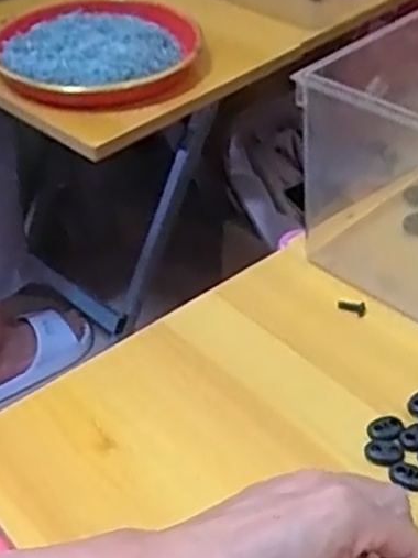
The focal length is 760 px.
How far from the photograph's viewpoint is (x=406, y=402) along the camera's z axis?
469mm

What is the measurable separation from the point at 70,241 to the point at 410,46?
0.760 meters

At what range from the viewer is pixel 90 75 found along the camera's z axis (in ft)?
2.602

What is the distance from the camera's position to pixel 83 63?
823mm

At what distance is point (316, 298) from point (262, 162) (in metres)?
0.695

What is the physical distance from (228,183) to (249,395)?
0.764 metres

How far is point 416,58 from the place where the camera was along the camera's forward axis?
3.393ft

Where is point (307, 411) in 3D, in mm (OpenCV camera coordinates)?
(61, 81, 467)

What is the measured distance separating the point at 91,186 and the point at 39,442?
101.5cm

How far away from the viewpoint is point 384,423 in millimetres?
452

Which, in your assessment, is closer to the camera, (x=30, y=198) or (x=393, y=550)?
(x=393, y=550)

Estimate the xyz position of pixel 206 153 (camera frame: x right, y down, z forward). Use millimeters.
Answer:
(-5, -180, 1135)

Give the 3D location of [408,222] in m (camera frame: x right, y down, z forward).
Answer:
(0.155, -0.043, 0.610)

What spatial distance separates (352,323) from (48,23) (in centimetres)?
55.5

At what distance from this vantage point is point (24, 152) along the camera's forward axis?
4.113 feet

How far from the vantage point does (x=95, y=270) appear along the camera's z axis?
1611 millimetres

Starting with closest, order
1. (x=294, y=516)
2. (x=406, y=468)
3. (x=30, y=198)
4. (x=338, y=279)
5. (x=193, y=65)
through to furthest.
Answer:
(x=294, y=516)
(x=406, y=468)
(x=338, y=279)
(x=193, y=65)
(x=30, y=198)

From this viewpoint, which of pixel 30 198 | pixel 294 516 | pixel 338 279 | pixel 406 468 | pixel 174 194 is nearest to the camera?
pixel 294 516

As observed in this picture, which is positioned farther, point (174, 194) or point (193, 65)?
point (174, 194)

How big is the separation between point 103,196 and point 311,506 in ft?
3.838

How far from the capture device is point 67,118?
0.760 meters

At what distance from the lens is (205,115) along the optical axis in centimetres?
109.5

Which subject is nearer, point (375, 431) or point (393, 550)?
point (393, 550)
